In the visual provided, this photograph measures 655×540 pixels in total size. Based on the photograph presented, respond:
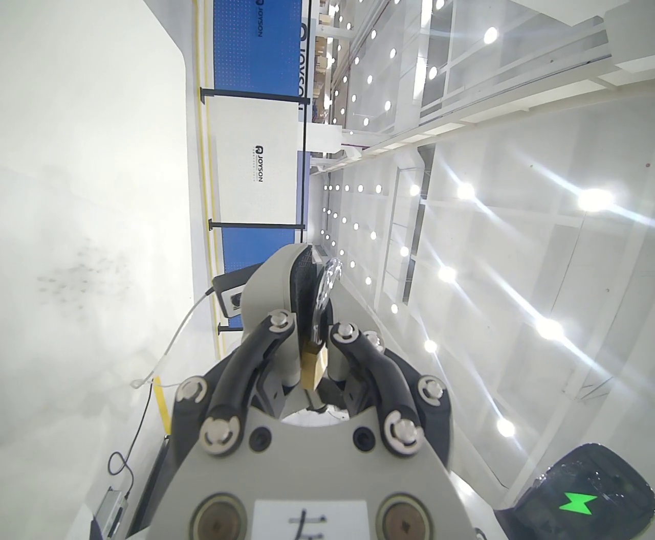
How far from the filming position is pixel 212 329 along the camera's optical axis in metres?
3.316

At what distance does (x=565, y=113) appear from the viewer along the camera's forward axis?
2529 millimetres

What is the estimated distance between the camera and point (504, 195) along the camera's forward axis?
3335 millimetres

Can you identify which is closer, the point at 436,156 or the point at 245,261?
the point at 245,261

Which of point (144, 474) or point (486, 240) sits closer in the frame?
point (144, 474)

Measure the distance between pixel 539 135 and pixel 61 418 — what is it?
4.400 metres

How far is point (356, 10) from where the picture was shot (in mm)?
5141

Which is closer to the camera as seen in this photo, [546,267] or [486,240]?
[546,267]

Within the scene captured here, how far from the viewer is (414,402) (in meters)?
0.073

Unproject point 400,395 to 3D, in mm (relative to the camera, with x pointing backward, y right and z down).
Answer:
(-68, 23, 35)

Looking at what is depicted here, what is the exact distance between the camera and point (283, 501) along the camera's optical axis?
0.161 ft

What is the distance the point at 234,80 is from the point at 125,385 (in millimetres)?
3090

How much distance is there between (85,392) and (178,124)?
1.554ft

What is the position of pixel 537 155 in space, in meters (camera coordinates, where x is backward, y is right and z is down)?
(-2.897, 2.760, -1.455)

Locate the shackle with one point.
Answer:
(328, 281)

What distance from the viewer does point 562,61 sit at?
2.445 m

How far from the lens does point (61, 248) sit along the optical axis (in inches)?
8.56

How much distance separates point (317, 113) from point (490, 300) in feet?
18.685
